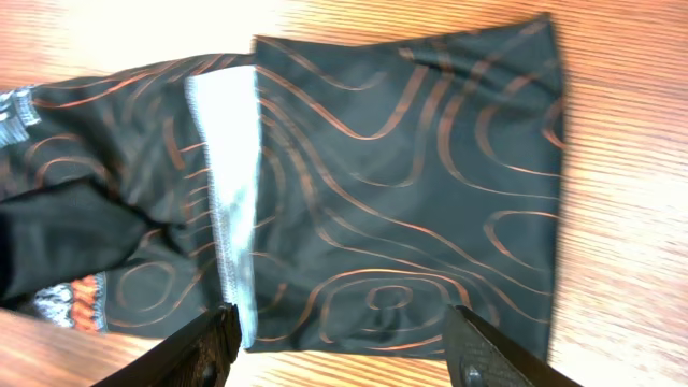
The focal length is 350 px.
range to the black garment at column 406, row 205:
19.6 cm.
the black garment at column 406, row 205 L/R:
Right.
